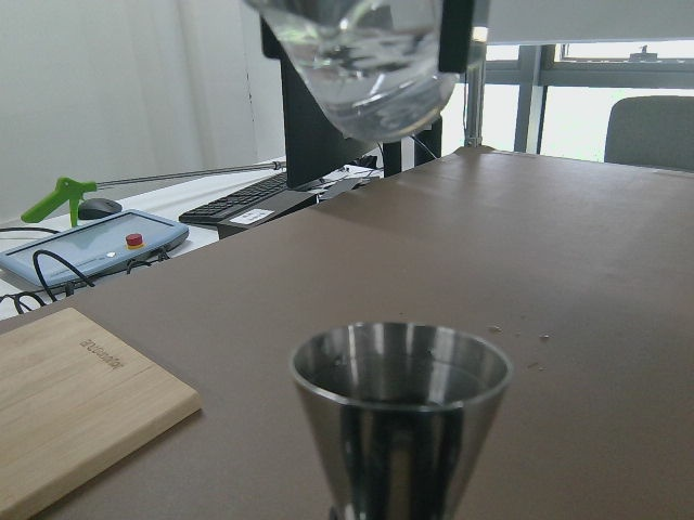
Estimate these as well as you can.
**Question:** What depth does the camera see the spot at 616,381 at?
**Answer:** Approximately 42.5 centimeters.

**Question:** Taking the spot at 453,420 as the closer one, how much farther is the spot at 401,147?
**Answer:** 100.2 centimeters more distance.

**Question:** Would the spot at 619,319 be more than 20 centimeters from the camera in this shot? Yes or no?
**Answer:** Yes.

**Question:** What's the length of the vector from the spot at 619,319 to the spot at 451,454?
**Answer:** About 49.3 centimeters.

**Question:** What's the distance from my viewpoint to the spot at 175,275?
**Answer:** Its depth is about 65.3 centimeters.

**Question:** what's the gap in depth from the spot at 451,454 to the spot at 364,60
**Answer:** Around 3.8 centimeters deeper.

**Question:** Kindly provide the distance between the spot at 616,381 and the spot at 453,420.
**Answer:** Roughly 40.2 centimeters in a straight line.

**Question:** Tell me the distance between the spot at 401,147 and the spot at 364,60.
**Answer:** It's about 98.6 centimeters.

